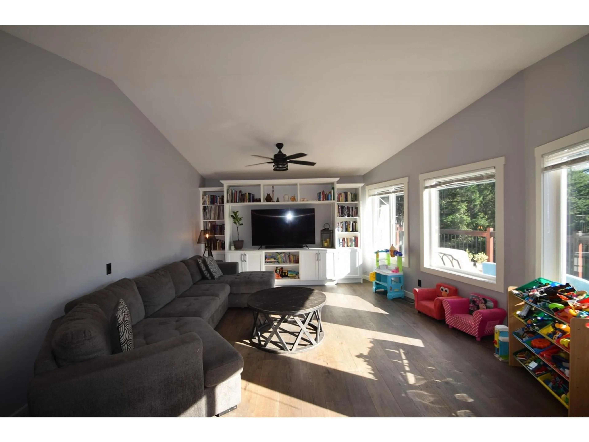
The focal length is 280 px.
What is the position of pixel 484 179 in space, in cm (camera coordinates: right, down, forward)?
(228, -50, 330)

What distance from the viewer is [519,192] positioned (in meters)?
2.84

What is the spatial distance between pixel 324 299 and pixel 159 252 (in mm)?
2396

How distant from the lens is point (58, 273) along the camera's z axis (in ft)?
7.10

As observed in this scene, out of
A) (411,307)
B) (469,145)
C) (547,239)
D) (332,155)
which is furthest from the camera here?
(332,155)

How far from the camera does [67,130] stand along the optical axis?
2.27m

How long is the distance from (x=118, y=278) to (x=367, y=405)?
2.66 metres

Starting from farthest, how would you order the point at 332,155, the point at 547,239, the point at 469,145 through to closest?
1. the point at 332,155
2. the point at 469,145
3. the point at 547,239

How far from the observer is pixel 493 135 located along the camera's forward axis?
308 cm

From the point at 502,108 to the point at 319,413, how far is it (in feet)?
11.2

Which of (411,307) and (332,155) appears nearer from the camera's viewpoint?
(411,307)

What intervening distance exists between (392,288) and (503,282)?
1.70m

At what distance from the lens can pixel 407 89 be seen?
3.07 metres

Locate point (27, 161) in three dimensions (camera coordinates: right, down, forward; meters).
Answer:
(-1.86, -0.41, 1.92)

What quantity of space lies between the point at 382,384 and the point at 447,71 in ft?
9.61

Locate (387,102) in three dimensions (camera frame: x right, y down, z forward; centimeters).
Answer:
(113, -144, 335)

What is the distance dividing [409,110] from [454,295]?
8.12 ft

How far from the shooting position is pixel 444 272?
12.5 ft

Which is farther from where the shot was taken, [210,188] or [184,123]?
[210,188]

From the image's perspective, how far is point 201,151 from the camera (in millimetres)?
4660

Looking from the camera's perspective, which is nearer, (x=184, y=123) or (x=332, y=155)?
(x=184, y=123)

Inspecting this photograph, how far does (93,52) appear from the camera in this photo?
2199 millimetres

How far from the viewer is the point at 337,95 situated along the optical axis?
321 cm
